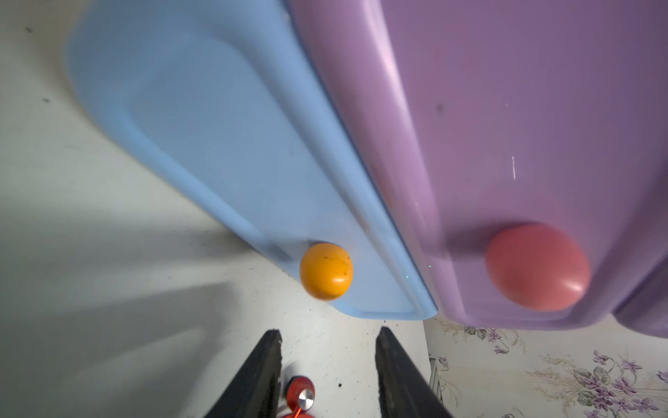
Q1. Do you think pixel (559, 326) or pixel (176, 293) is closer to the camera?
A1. Pixel (176, 293).

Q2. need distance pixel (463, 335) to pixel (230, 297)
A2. 59.8 centimeters.

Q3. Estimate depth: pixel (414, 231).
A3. 8.3 centimeters.

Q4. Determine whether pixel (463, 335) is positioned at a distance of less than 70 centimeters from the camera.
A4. Yes.

